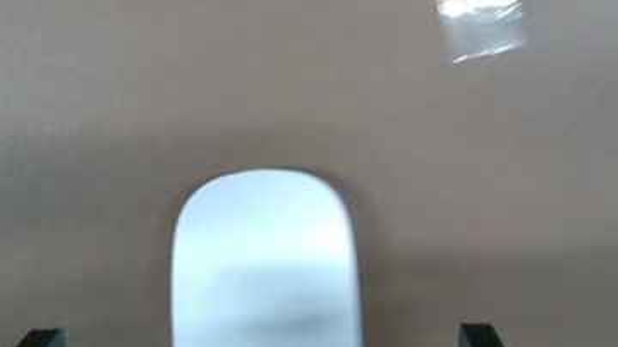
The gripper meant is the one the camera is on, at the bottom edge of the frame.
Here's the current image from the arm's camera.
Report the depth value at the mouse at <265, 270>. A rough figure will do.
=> 22 cm
